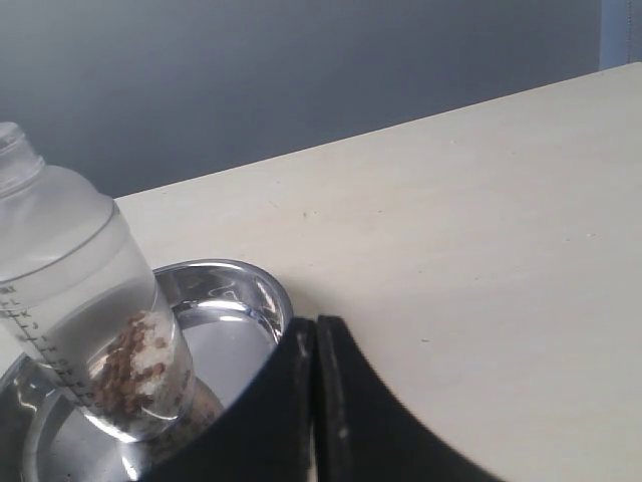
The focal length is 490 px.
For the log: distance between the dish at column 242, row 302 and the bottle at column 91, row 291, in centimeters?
Roughly 14.8 centimeters
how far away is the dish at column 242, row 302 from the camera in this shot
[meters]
Roughly 0.380 meters
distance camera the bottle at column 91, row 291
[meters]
Roughly 0.244 meters
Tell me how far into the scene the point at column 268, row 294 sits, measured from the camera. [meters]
Roughly 0.347 meters
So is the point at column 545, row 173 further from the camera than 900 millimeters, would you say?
Nope
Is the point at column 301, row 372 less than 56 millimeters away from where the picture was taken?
Nope
